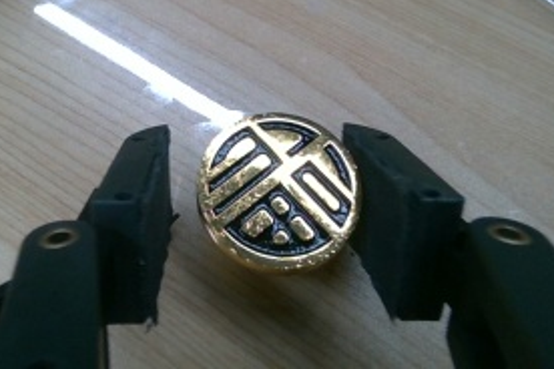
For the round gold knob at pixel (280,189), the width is 3.0 centimeters.
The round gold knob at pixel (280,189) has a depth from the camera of 8.3 centimeters.
